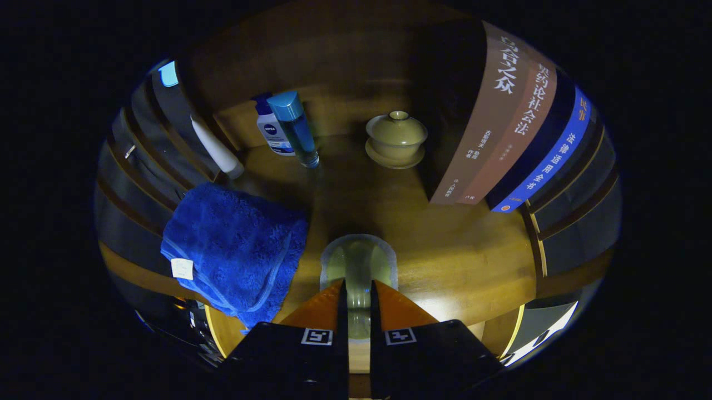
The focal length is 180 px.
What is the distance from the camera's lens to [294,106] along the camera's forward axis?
0.164 m

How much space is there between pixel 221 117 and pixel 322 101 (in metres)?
0.201

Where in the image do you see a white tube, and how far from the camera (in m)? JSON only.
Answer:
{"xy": [217, 148], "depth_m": 0.208}

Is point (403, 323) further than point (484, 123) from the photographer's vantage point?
No

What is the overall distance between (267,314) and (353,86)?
353 millimetres

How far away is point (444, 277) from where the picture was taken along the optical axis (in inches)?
6.91

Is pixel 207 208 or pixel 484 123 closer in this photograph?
pixel 484 123

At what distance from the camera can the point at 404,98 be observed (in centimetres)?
22.5

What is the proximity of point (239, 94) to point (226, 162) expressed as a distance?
0.137m

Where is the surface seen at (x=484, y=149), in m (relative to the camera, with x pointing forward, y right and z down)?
(0.124, 0.108, -0.058)

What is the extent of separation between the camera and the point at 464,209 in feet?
0.708

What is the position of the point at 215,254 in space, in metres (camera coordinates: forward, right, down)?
(0.139, -0.150, 0.056)

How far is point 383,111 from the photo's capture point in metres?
0.254

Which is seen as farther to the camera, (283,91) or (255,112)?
(255,112)

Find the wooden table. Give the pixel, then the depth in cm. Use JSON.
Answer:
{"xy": [456, 261], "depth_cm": 18.4}

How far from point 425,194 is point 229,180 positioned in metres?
0.342

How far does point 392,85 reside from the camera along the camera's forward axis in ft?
0.666

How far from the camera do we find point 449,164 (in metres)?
0.153

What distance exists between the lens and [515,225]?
194mm
